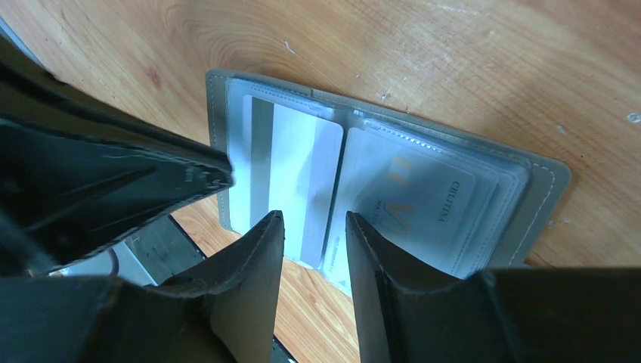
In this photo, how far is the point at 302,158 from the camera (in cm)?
15.4

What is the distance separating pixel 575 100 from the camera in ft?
0.316

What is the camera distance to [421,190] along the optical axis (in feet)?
0.414

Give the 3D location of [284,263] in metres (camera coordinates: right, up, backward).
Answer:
(-0.021, -0.055, -0.214)

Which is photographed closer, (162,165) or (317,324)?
(162,165)

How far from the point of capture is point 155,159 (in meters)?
0.137

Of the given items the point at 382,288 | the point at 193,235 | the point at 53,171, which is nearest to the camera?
the point at 382,288

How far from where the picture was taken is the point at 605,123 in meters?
0.094

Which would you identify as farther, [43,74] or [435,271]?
[43,74]

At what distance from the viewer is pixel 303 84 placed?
15.3 centimetres

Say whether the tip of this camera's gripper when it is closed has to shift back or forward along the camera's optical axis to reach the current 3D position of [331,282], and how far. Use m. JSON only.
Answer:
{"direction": "forward", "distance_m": 0.028}

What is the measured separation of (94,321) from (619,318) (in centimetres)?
5.1

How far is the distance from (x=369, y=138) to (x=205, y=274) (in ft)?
0.272

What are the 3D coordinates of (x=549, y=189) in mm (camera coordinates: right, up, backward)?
(77, -3, -106)

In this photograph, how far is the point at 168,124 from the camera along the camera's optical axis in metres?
0.238

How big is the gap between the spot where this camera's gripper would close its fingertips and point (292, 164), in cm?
2.8

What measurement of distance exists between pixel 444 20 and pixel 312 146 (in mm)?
71

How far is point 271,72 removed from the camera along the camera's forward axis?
16.2 centimetres

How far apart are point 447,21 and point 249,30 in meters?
0.096

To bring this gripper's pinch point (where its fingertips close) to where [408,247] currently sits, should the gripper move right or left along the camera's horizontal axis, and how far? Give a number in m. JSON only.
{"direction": "right", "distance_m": 0.045}

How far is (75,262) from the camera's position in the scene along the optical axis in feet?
0.443

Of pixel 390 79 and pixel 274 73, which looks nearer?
pixel 390 79

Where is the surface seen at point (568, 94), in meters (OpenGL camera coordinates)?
(0.076, 0.026, -0.097)

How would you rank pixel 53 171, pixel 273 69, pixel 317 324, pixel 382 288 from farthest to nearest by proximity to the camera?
pixel 317 324 > pixel 273 69 > pixel 53 171 > pixel 382 288

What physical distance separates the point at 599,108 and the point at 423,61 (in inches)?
2.15

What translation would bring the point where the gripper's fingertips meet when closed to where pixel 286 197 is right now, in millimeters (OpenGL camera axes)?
(-10, 9, -20)
